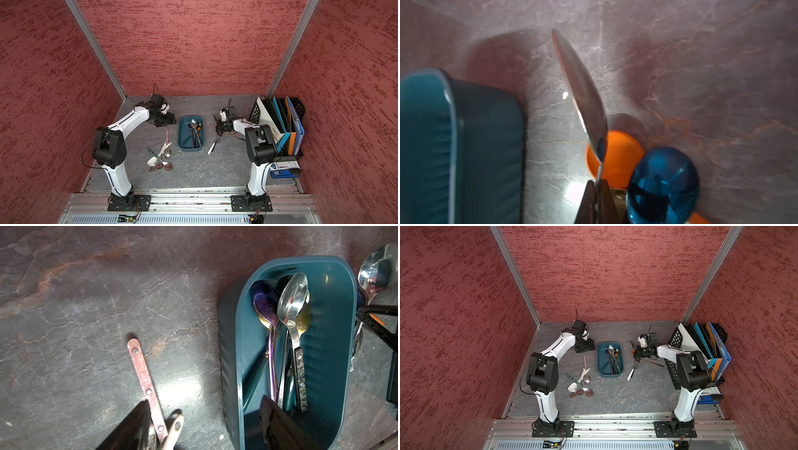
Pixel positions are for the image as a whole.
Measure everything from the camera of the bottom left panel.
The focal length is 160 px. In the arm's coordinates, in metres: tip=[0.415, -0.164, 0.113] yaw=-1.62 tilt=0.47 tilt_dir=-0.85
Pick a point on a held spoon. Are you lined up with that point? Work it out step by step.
Held spoon: pixel (381, 266)
Where the gripper would land: (177, 352)
Error right in the picture ≈ 0.329 m
Error up in the picture ≈ 0.105 m
Picture right, in the arm's axes = (cos(yaw), sin(yaw)) = (cos(-1.62), sin(-1.62)) = (-0.049, -0.999)
Picture up, in the arm's axes = (-sin(yaw), cos(yaw)) = (0.999, -0.049)
Move = error right × picture right + error up × picture up = 0.329 × (-0.049, -0.999) + 0.105 × (0.999, -0.049) = (0.089, -0.334) m
Target = tip + move = (0.415, -0.164) + (0.089, -0.334) = (0.504, -0.498) m
Length of the move = √(0.089² + (-0.334)²) = 0.346 m
Lined up (within 0.02 m)? 0.346 ≥ 0.02, so no
